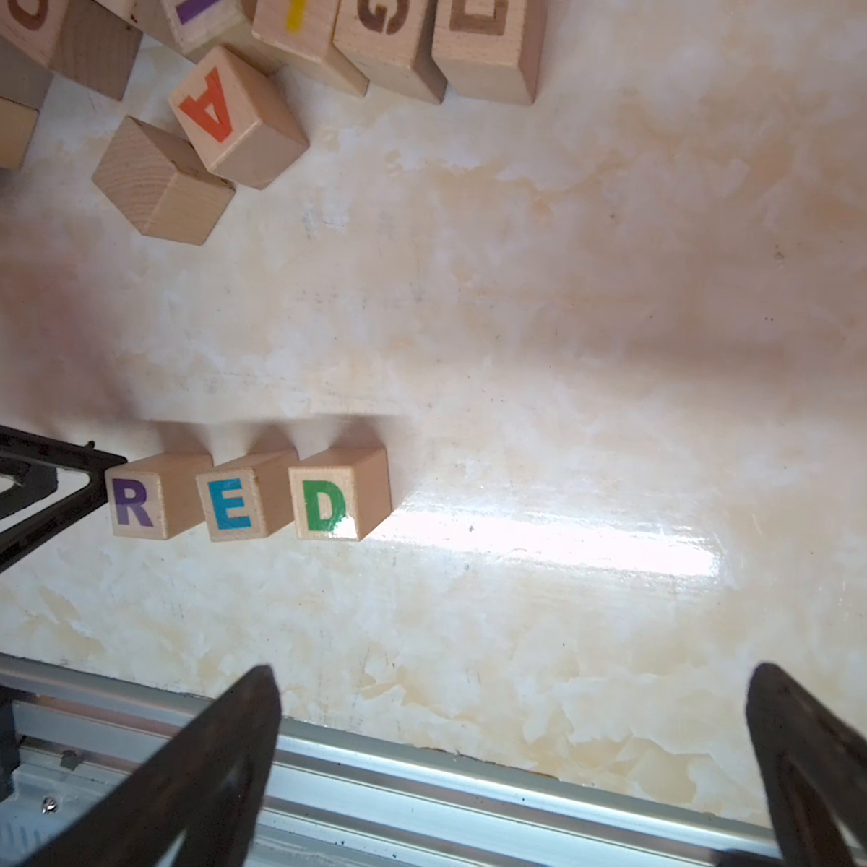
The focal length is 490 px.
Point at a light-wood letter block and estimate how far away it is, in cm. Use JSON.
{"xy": [339, 482], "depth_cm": 19.4}
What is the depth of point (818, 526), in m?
0.188
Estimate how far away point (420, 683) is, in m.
0.235
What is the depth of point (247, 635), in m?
0.251
